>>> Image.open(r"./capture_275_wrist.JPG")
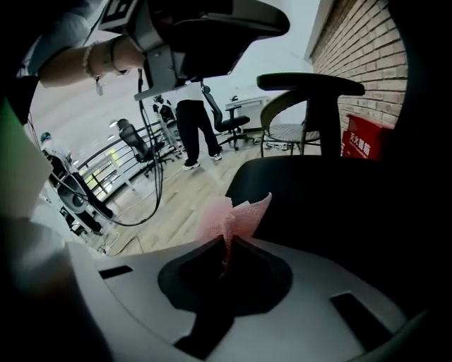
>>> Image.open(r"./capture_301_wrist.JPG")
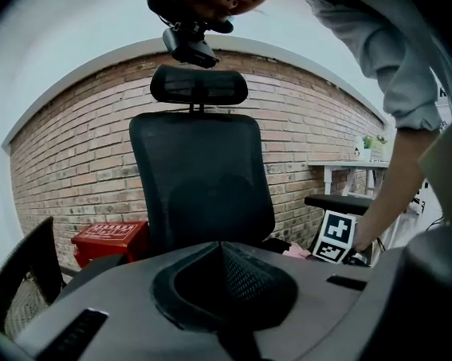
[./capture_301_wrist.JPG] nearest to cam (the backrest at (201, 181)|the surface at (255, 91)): The backrest at (201, 181)
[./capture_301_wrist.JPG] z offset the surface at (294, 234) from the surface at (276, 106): 0.10 metres
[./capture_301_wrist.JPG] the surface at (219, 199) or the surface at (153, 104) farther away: The surface at (153, 104)
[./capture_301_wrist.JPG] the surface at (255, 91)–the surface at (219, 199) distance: 0.64 metres
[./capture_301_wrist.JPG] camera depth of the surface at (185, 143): 0.41 metres
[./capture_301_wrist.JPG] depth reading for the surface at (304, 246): 0.78 metres
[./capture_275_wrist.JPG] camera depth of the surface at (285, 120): 2.15 metres
